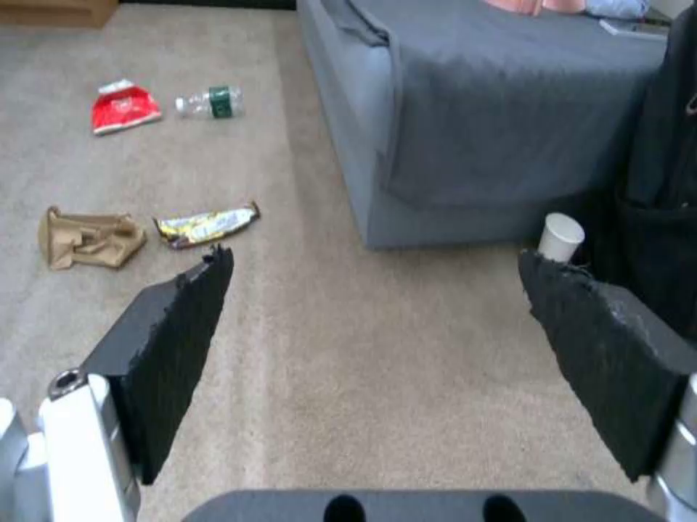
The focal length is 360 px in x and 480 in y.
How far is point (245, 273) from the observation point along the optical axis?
66.6 cm

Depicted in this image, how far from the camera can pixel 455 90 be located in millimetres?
516

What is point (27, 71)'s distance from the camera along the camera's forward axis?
1.096 meters

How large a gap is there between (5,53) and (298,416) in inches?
55.61

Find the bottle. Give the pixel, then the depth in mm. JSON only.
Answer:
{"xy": [211, 102], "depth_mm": 993}

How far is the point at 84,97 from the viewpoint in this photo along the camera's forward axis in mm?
1028

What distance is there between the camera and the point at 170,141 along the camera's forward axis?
924 millimetres

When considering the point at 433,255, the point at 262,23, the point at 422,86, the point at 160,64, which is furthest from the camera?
the point at 262,23

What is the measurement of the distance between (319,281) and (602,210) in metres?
0.561

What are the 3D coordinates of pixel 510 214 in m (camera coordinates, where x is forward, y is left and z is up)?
(0.719, -0.328, 0.072)

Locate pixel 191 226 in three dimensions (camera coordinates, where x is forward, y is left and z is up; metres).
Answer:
(0.708, 0.320, 0.052)

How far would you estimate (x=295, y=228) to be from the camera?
760 mm

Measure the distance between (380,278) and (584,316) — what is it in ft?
1.969

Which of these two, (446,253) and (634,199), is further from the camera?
(446,253)

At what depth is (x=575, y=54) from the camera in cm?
59.1

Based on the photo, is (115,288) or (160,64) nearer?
(115,288)

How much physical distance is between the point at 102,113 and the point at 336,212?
0.660 m

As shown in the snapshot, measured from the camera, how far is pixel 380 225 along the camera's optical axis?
0.693 m

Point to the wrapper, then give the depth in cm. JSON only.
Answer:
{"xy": [206, 225], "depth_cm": 71.6}
